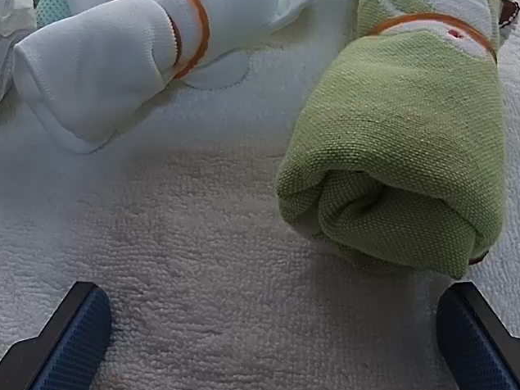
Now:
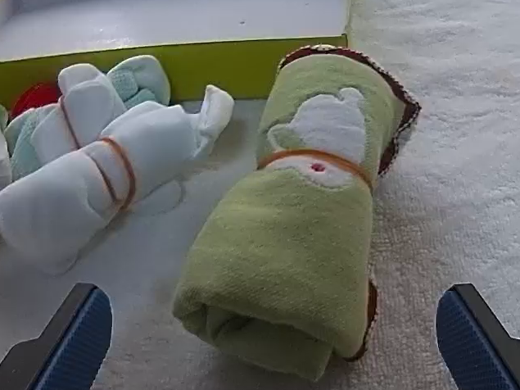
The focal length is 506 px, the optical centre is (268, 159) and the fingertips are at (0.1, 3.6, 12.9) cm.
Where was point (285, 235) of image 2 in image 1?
[438, 97]
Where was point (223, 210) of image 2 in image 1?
[349, 66]
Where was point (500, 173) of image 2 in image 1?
out of view
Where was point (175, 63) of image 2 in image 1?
out of view
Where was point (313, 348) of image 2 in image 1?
[459, 237]
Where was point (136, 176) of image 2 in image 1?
[210, 31]
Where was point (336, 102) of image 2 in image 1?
out of view
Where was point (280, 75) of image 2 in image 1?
out of view
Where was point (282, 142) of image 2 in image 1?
[403, 6]
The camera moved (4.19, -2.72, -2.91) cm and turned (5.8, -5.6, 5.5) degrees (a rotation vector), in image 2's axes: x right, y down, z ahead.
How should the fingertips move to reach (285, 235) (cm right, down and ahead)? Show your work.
Same point in image 1: (438, 97)
Lens distortion: small
Without the rotation = (438, 97) rotated by (-5.8, 5.6, -5.5) degrees = (489, 128)
Shift in x = 489 - 285 = 204 px
Pixels from centre = 489 - 268 = 221 px
Depth = (focal length * move right - pixels from centre * move ahead) / shift = (506 * 4.19 - 221 * (-2.91)) / 204 = (2120.14 - (-643.11)) / 204 = 2763.25 / 204 = 13.5 cm
Right of the camera = (x - centre x) * depth / focal length = (285 - 268) * 13.5 / 506 = 0.5 cm
Down from the camera = (y - centre y) * depth / focal length = (235 - 159) * 13.5 / 506 = 2.0 cm
Offset = (right, down, depth) - fingertips = (0.5, 2.0, 13.5) - (0.1, 3.6, 12.9) = (0.4, -1.6, 0.6) cm
Would closing now pinch that exact spot? maybe
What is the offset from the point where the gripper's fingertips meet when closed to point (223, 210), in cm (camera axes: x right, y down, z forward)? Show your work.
Same point in image 1: (349, 66)
Lens distortion: small
Without the rotation = (349, 66) rotated by (-5.8, 5.6, -5.5) degrees = (392, 107)
Shift in x = 392 - 223 = 169 px
Pixels from centre = 392 - 268 = 124 px
Depth = (focal length * move right - pixels from centre * move ahead) / shift = (506 * 4.19 - 124 * (-2.91)) / 169 = (2120.14 - (-360.84)) / 169 = 2480.98 / 169 = 14.7 cm
Right of the camera = (x - centre x) * depth / focal length = (223 - 268) * 14.7 / 506 = -1.3 cm
Down from the camera = (y - centre y) * depth / focal length = (210 - 159) * 14.7 / 506 = 1.5 cm
Offset = (right, down, depth) - fingertips = (-1.3, 1.5, 14.7) - (0.1, 3.6, 12.9) = (-1.4, -2.1, 1.8) cm
Would closing now pinch that exact spot? no
